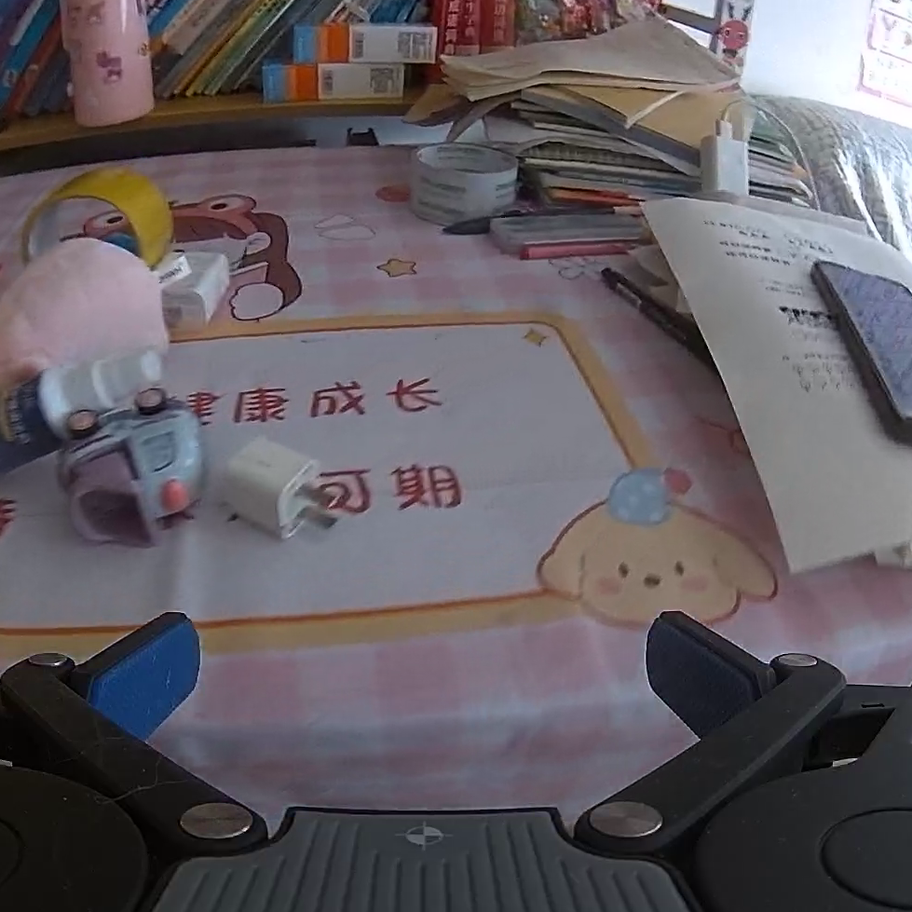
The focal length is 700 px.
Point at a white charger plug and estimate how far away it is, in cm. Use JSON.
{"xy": [274, 486], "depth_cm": 25.8}
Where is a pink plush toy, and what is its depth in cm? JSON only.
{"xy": [74, 309], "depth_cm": 28.7}
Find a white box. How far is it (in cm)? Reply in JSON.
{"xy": [195, 286], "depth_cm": 36.7}
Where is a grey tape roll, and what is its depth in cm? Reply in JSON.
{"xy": [465, 183], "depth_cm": 48.2}
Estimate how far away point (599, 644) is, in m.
0.24
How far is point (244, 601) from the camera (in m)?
0.25
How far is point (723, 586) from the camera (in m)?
0.26
